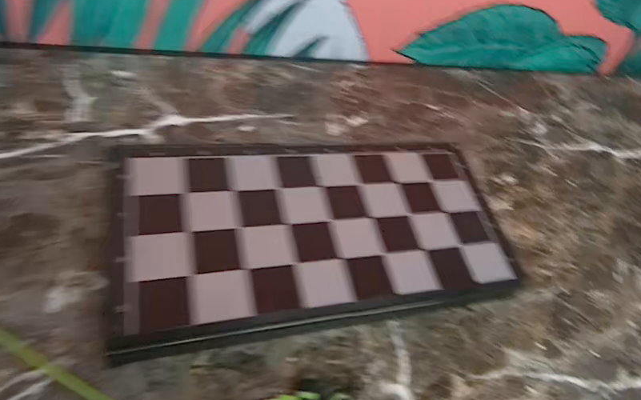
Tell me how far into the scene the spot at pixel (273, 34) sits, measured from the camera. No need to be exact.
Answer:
581 mm
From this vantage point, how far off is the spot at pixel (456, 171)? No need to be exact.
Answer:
450 mm
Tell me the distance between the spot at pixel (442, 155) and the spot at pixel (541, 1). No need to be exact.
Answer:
316 mm
